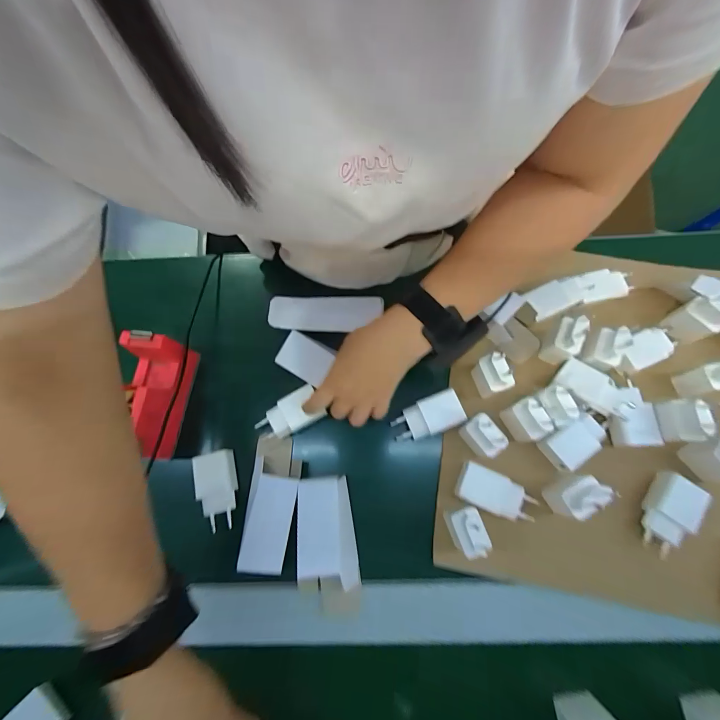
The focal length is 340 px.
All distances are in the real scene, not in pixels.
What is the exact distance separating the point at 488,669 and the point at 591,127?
0.834m

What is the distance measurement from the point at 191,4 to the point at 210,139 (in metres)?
0.043

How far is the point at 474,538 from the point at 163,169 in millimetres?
354

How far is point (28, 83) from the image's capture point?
125 mm

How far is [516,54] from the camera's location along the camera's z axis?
141 mm

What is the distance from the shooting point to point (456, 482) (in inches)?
14.97

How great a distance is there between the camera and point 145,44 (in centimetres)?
12.5

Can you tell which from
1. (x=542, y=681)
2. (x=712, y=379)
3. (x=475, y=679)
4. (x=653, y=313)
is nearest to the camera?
(x=712, y=379)

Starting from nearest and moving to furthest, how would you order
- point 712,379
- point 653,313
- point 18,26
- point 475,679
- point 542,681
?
point 18,26
point 712,379
point 653,313
point 542,681
point 475,679

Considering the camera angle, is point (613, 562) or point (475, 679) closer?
point (613, 562)

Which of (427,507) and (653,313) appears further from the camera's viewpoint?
(427,507)

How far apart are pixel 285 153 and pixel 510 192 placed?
0.585 ft

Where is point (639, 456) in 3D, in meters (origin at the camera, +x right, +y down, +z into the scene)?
(0.312, 0.108, 0.384)

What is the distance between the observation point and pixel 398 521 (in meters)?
0.765

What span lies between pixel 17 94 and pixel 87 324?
5.15 inches

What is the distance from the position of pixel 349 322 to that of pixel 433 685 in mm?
726

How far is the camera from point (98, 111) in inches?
5.69

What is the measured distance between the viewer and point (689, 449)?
13.92 inches

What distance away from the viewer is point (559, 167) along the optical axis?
9.49 inches

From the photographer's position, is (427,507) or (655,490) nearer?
(655,490)

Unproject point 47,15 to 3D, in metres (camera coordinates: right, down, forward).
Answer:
(-0.107, -0.117, 0.117)

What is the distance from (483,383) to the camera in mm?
398

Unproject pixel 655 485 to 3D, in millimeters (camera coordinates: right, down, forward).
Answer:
(307, 131, 357)
